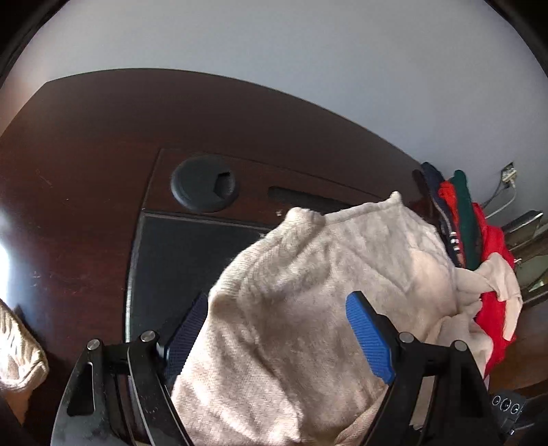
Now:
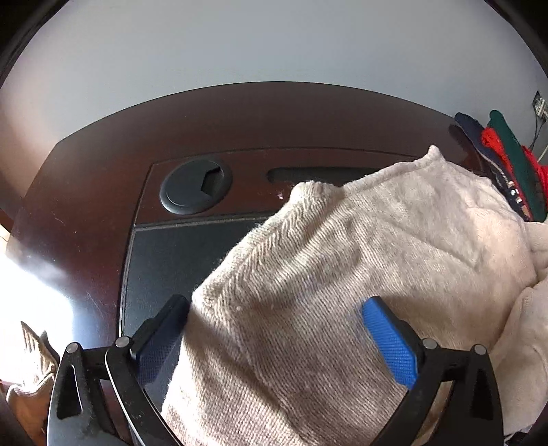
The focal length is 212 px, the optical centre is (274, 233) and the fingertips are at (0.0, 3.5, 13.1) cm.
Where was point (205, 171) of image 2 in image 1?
[217, 173]
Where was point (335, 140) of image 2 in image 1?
[322, 171]
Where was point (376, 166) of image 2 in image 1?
[349, 201]
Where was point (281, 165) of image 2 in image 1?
[279, 184]
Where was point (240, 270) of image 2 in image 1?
[252, 271]
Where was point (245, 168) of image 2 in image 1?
[250, 181]
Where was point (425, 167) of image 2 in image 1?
[385, 209]
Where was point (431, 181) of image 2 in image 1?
[387, 222]
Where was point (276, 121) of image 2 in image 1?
[278, 141]
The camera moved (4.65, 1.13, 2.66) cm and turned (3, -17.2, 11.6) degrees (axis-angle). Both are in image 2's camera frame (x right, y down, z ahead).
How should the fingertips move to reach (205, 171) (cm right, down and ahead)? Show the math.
Match in image 1: (217, 173)
Lens distortion: small
With the camera's turn undone = (217, 173) rotated by (-3, 17.2, -11.6) degrees = (273, 193)
Parallax in x = 273 − 205 = 68 px
Pixels from centre = 273 − 274 = -1 px
Depth = (focal length × move right − pixels from centre × move ahead) / parallax = (212 × 4.65 − (-1) × 2.66) / 68 = (985.8 − (-2.66)) / 68 = 988.46 / 68 = 14.5 cm
Right of the camera ≈ -5.1 cm
Down from the camera ≈ -4.6 cm
From the fingertips = (right, down, depth) − fingertips = (-5.1, -4.6, 14.5) − (0.0, 3.5, 13.1) = (-5.1, -8.1, 1.4) cm
Is that point where the fingertips would close? no
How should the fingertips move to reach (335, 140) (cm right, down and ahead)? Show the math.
Match in image 1: (322, 171)
Lens distortion: too large to triangulate
Depth by eye ≈ 17.6 cm
Right of the camera ≈ 5.6 cm
Down from the camera ≈ -8.6 cm
From the fingertips = (right, down, depth) − fingertips = (5.6, -8.6, 17.6) − (0.0, 3.5, 13.1) = (5.6, -12.1, 4.5) cm
Is that point where the fingertips would close? no
